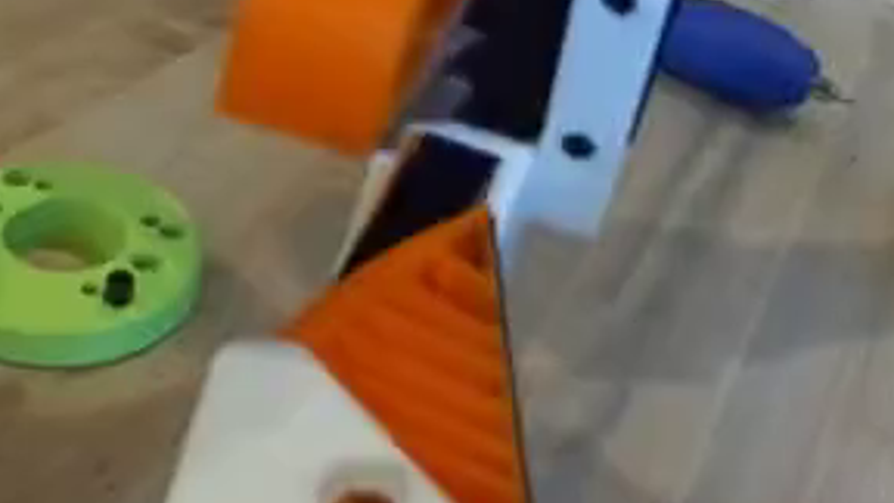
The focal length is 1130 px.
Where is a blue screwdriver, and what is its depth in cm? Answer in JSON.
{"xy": [731, 54], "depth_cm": 58.7}
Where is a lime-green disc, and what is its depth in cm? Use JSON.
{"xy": [60, 246], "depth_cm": 39.4}
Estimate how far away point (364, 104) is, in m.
0.126
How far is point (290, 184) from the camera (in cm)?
46.1
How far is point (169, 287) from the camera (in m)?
0.369
